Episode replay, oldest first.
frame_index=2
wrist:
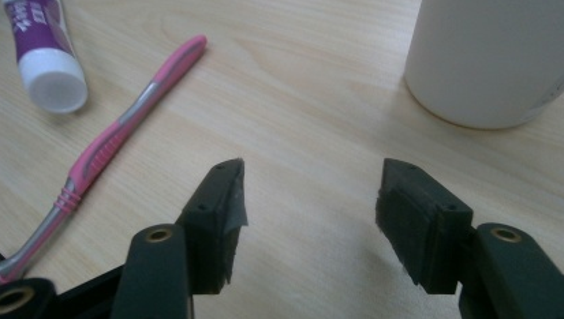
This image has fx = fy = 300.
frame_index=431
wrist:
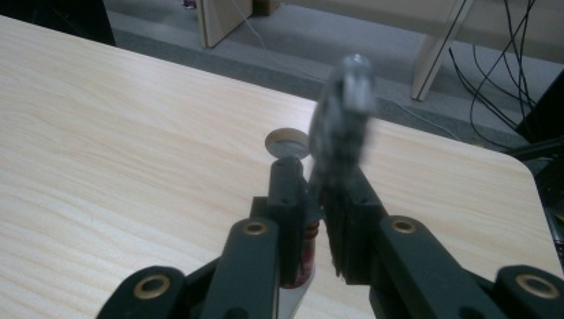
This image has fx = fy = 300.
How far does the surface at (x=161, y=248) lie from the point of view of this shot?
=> 224 millimeters.
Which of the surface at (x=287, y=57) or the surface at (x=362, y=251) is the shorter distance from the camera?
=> I'd say the surface at (x=362, y=251).
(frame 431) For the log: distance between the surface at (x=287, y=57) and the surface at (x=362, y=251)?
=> It's about 1718 millimeters.
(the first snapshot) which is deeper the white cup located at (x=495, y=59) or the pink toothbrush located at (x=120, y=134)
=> The pink toothbrush is deeper.
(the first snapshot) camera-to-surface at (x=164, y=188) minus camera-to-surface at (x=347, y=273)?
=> About 33 millimeters.
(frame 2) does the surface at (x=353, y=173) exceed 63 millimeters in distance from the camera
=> yes
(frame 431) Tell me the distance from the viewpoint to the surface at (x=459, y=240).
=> Around 245 millimeters.
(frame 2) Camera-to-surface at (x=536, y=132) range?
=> Roughly 134 millimeters.
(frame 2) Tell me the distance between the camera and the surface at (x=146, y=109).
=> Estimated at 176 millimeters.
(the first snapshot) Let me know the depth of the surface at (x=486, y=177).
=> 127 millimeters, roughly.
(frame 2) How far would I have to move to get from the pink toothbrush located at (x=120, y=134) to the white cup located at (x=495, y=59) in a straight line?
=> About 183 millimeters apart.
